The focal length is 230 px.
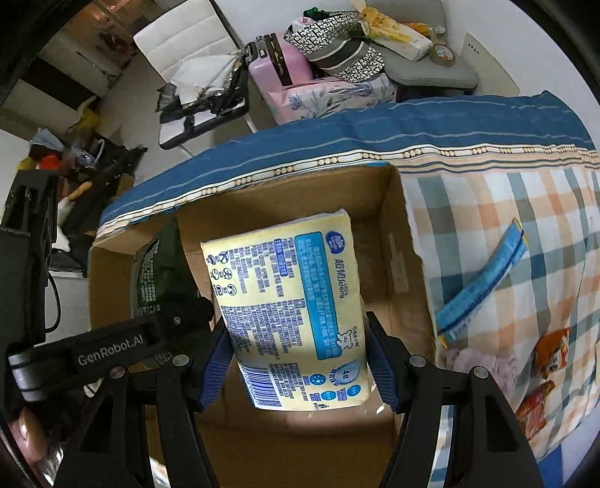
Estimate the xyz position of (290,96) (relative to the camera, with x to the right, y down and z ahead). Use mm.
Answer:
(-30, -587, 711)

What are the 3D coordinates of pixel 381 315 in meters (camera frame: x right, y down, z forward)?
(0.082, 0.059, 0.212)

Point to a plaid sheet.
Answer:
[525,225]

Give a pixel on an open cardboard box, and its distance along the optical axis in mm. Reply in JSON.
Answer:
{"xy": [406, 262], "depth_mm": 144}

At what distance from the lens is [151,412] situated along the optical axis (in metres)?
0.223

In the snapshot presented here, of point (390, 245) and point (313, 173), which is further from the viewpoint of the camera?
point (390, 245)

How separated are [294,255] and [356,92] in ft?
2.911

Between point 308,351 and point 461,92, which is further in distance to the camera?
point 461,92

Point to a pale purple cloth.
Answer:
[502, 368]

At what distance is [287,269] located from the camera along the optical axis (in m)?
0.090

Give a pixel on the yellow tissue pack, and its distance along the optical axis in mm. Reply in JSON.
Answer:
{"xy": [293, 315], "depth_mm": 94}

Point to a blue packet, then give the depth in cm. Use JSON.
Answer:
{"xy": [483, 277], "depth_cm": 18.2}

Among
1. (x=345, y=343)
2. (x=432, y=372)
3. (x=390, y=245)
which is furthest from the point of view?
(x=390, y=245)

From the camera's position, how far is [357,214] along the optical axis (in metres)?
0.209

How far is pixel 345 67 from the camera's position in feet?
2.016

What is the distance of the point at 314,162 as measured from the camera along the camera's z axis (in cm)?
24.9

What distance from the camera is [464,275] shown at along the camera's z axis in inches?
7.76

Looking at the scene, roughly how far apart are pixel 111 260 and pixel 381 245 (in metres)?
0.321

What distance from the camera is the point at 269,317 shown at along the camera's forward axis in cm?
9.5

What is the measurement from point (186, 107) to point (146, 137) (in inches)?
44.85

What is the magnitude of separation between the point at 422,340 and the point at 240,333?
111 millimetres

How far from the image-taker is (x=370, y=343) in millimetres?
96
